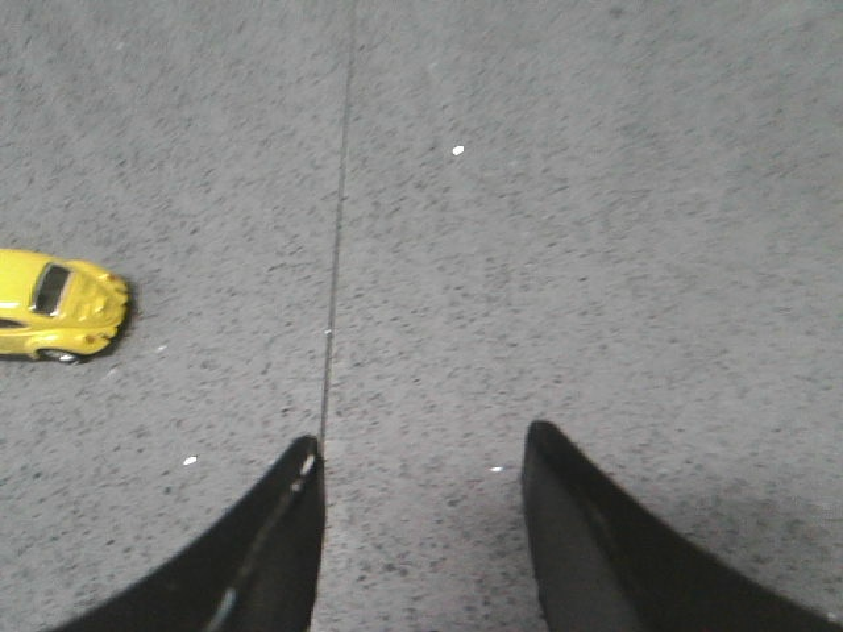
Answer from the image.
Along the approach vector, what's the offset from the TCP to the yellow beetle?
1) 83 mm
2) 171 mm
2) 171 mm
